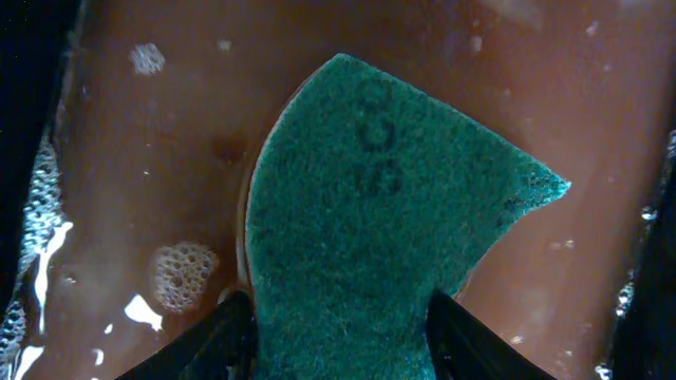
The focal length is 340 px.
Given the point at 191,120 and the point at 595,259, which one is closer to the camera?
the point at 191,120

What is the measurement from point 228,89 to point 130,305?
0.212 feet

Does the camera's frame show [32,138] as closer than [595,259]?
Yes

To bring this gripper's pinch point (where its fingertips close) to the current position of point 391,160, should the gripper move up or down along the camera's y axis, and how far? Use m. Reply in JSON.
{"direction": "up", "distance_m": 0.041}

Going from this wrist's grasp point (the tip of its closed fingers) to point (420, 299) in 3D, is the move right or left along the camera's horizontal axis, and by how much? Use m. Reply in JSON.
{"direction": "right", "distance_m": 0.022}

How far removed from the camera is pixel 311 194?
86 millimetres

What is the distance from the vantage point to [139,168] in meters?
0.09

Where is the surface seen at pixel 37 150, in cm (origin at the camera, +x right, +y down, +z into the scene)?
(-7.2, -1.0, 8.0)

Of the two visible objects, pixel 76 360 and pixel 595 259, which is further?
pixel 595 259

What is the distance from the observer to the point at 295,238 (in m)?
0.09

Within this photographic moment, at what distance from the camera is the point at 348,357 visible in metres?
0.09

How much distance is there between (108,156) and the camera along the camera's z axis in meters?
0.09

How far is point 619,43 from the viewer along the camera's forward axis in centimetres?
10.8

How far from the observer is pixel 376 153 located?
87 mm

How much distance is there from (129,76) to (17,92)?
2.2 centimetres

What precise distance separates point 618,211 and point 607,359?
4.9 centimetres

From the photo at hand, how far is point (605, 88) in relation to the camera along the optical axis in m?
0.11

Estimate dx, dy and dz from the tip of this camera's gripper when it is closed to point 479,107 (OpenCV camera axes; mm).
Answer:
(42, -59, 8)

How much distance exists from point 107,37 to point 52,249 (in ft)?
0.18

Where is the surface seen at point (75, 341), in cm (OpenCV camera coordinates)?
(-7.2, 4.1, 9.2)

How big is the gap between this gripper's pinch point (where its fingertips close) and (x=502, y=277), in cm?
5.6

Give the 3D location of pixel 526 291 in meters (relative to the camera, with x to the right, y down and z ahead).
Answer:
(0.061, 0.034, 0.113)

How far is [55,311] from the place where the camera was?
90 millimetres

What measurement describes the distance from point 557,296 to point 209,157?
0.391ft

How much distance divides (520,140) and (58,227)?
132 mm
